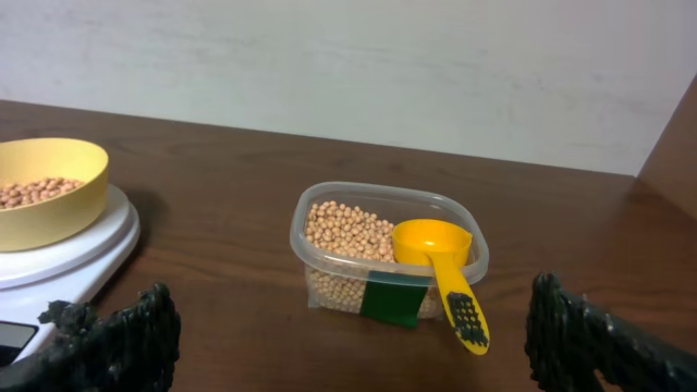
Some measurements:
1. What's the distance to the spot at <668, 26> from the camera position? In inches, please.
Its depth is about 21.8 in.
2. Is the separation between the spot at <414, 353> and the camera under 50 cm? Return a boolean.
True
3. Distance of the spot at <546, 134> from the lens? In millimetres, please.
Roughly 639 mm.
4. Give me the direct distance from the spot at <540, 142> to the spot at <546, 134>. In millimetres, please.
About 16 mm, straight-line.
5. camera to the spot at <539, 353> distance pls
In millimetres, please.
The camera is 84 mm from the spot at <539, 353>.
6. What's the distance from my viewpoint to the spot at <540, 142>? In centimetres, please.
Roughly 64.6 cm.
